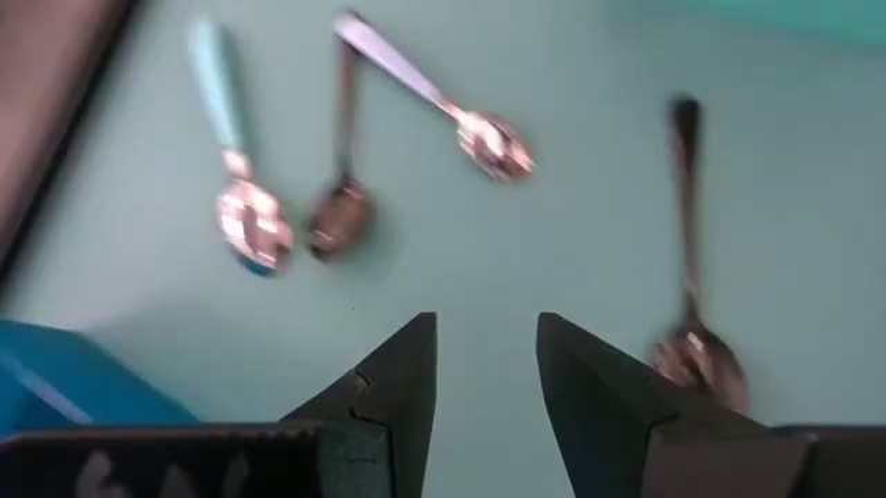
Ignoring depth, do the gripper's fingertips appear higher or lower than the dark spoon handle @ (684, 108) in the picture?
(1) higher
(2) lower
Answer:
2
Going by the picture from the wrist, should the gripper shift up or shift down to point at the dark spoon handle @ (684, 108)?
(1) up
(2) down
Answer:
1
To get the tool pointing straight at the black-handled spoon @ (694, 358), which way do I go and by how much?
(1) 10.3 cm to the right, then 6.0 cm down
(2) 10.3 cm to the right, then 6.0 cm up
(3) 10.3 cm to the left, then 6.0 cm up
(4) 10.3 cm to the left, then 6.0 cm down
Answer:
1
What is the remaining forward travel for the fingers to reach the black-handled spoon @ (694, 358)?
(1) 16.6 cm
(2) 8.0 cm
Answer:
2
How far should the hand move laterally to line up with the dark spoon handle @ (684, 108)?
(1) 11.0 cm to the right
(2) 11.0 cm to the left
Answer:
1
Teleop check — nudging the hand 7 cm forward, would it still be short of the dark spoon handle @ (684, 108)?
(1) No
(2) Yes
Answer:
2
